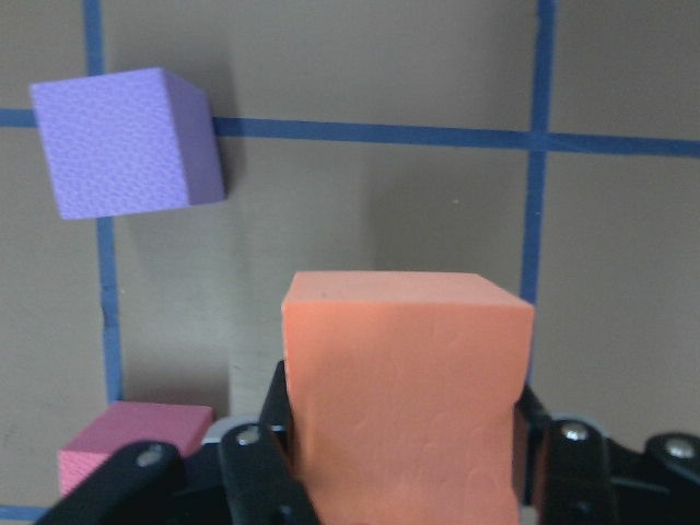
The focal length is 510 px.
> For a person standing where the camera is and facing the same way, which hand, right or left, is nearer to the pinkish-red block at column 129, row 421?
left
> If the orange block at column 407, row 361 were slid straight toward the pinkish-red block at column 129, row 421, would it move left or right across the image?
left
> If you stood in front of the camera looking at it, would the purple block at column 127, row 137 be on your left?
no
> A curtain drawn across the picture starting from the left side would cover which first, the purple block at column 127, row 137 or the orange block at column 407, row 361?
the purple block
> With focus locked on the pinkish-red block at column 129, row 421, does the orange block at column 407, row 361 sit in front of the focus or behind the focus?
in front of the focus
